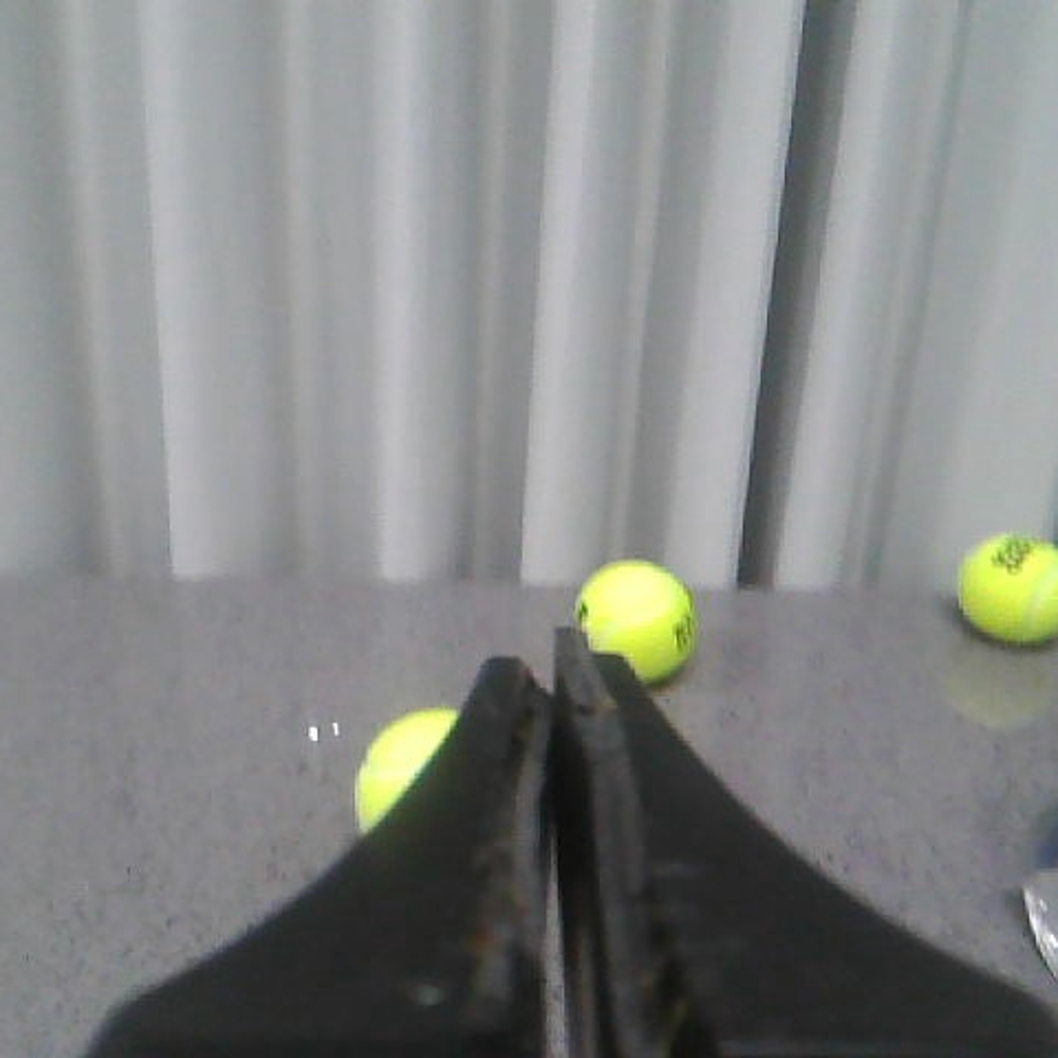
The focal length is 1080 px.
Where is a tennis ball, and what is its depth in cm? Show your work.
Location: (631, 605)
Opposite edges: (585, 582), (691, 648)
Size in pixels = √((691 - 585)² + (648 - 582)²) = 125 px
True size ≈ 6.9 cm
Depth = focal length × true size / size in pixels = 1080 × 6.9 / 125 = 59.6 cm
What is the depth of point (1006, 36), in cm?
64.2
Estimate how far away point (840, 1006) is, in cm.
5.8
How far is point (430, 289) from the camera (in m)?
0.660
